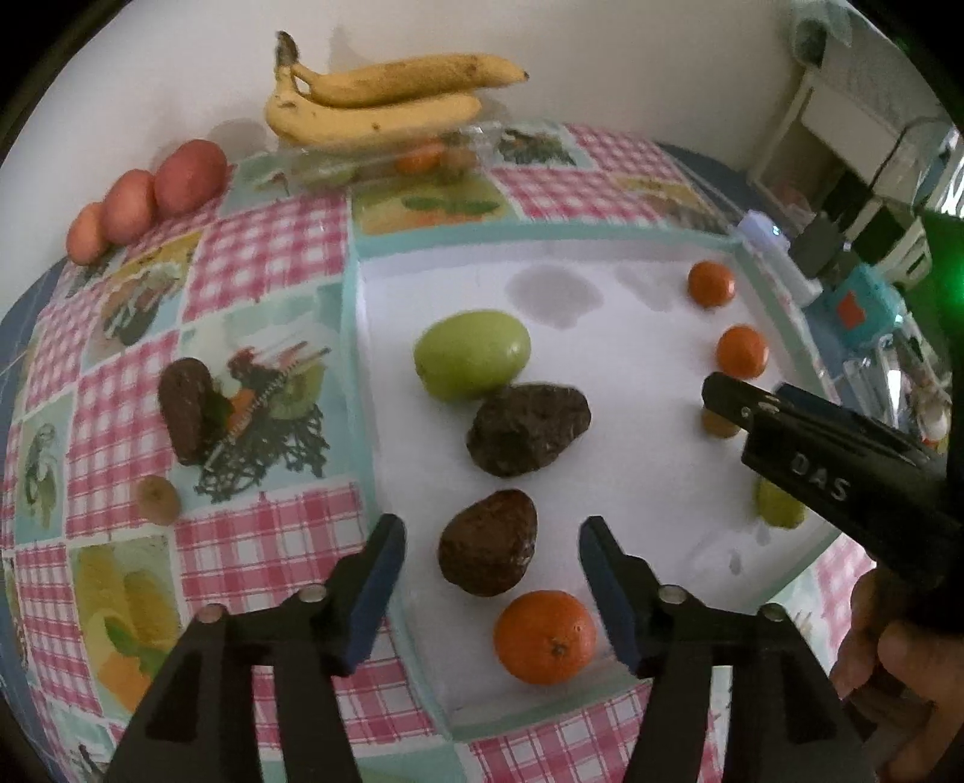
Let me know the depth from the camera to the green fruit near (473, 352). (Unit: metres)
The green fruit near (473, 352) sits 0.144 m from the camera.
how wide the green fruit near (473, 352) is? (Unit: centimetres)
The true width of the green fruit near (473, 352) is 4.9 cm.
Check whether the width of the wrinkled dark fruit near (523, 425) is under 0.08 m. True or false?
true
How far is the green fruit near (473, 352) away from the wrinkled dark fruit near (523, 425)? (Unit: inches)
As the crow flies, the green fruit near (473, 352) to the wrinkled dark fruit near (523, 425) is 1.4 in.
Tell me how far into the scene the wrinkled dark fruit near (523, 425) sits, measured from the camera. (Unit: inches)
The camera is separated from the wrinkled dark fruit near (523, 425) by 5.4 in.
